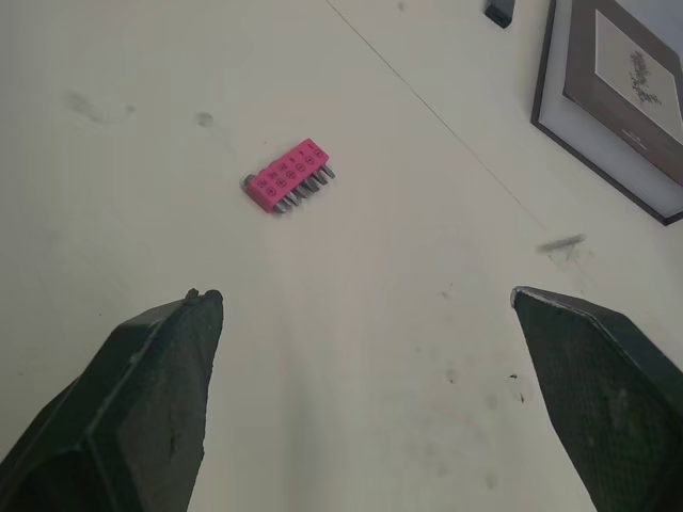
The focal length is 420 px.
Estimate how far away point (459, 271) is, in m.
0.240
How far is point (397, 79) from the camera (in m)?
0.295
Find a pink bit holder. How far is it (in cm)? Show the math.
Position in the image: (295, 176)
Opposite edges: (278, 159), (302, 198)
Apparent size = sqrt((302 - 278)^2 + (198 - 159)^2) = 46 px
Actual size ≈ 2.2 cm
Distance = focal length * actual size / apparent size = 420 * 2.2 / 46 = 20.1 cm
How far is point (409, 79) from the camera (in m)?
0.301
